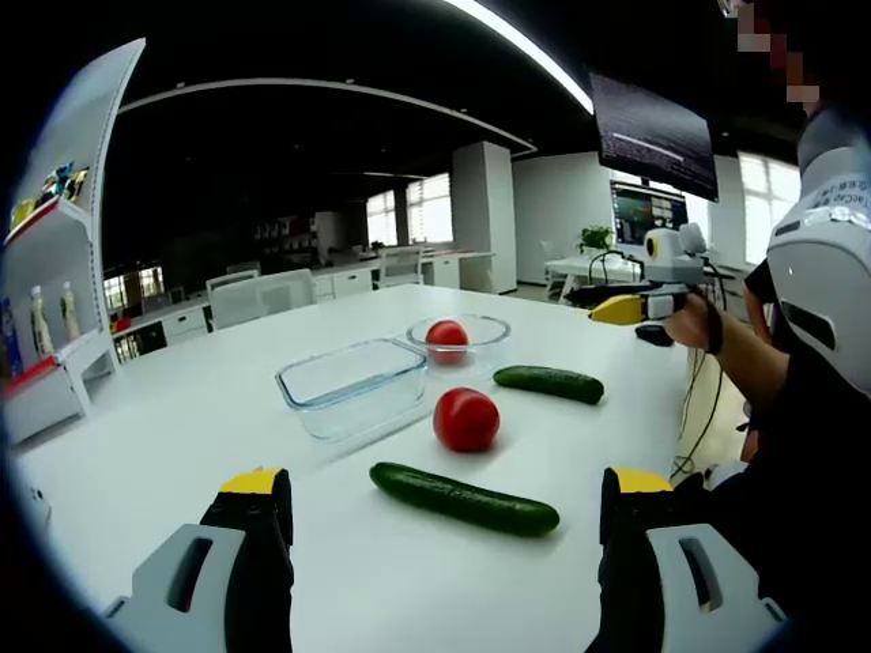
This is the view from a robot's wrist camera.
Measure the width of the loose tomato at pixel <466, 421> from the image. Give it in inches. 2.7 in
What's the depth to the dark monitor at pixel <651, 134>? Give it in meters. 0.556 m
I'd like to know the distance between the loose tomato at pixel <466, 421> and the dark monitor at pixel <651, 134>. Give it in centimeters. 98.1 cm
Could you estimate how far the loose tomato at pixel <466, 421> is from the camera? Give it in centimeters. 26.6 cm
